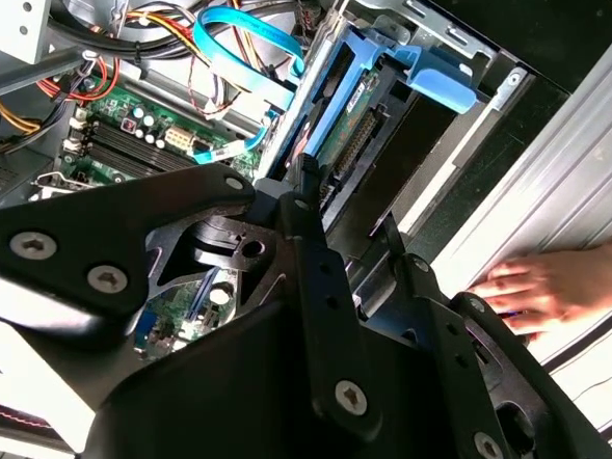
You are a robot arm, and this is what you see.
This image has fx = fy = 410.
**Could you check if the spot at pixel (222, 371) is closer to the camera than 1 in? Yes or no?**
no

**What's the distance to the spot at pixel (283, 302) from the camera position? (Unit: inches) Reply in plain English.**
It's 3 in away.

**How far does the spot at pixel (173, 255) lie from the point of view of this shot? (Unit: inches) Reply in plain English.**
Looks like 4 in.

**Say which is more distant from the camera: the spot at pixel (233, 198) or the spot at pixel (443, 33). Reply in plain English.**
The spot at pixel (443, 33) is deeper.

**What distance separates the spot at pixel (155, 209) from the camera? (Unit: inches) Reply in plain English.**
3 in, roughly.

